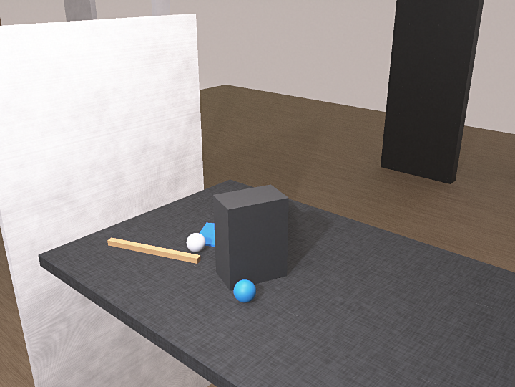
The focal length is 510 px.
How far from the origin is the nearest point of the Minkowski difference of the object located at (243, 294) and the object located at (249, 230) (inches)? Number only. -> 0.8
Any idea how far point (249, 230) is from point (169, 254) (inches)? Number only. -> 8.7
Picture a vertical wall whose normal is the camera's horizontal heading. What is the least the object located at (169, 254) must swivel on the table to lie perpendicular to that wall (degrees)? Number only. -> 69
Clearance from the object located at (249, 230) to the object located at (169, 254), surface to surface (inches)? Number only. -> 2.0
